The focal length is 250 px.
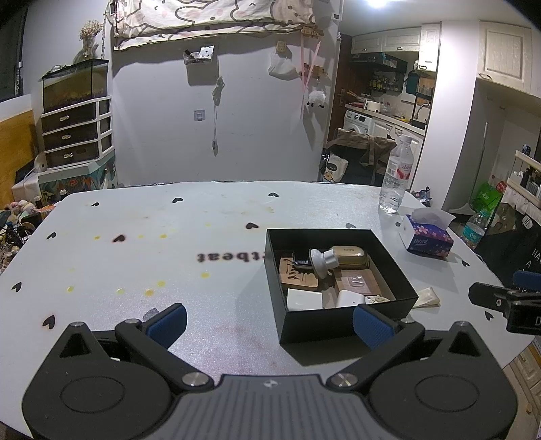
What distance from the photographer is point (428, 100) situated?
1.751m

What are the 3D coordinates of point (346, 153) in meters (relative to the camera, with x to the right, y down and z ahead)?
(0.404, -0.494, 1.224)

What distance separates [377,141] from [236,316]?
1.252 meters

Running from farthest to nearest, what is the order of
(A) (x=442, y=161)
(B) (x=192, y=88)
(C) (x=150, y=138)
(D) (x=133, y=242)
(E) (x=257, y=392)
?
1. (A) (x=442, y=161)
2. (C) (x=150, y=138)
3. (B) (x=192, y=88)
4. (D) (x=133, y=242)
5. (E) (x=257, y=392)

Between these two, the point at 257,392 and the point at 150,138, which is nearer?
the point at 257,392

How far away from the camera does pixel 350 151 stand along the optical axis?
121.8 centimetres

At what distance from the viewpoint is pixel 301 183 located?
0.746m

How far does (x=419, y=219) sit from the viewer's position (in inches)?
19.51

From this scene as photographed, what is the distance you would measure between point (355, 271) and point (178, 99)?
1114 mm

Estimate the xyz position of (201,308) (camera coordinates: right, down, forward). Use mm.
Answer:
(-98, 89, 349)

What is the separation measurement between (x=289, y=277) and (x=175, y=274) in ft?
0.613

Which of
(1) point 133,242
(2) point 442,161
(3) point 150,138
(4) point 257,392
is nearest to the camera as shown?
(4) point 257,392

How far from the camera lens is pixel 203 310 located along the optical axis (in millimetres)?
347

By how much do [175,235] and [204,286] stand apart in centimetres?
15.8

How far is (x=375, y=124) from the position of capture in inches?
91.30

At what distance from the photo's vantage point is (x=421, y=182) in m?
1.784

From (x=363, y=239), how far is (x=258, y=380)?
425 mm

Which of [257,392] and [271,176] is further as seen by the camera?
[271,176]

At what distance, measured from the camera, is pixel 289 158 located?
50.65 inches

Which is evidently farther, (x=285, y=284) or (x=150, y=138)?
(x=150, y=138)

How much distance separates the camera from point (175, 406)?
4.8 cm

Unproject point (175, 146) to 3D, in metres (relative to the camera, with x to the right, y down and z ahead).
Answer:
(-0.473, -0.505, 1.138)

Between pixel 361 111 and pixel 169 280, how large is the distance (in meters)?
2.961
